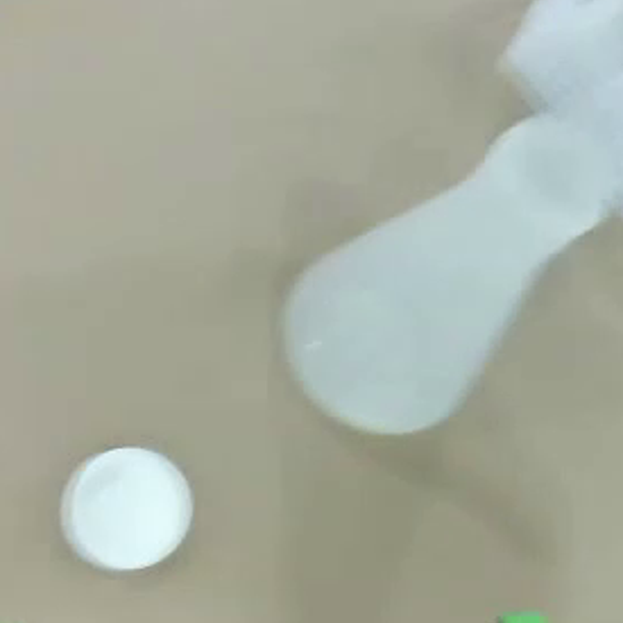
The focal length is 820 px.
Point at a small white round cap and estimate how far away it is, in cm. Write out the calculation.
Pixel: (127, 508)
Endpoints: (62, 509), (191, 509)
Size in pixels = 191 - 62 = 129 px
Actual size ≈ 5.8 cm
Distance = focal length · actual size / size in pixels = 820 · 5.8 / 129 = 36.9 cm
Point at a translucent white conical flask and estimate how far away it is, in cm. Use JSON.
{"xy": [415, 309], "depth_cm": 38.7}
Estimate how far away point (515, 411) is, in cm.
44.8
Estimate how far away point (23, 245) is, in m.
0.386
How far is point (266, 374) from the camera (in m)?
0.405
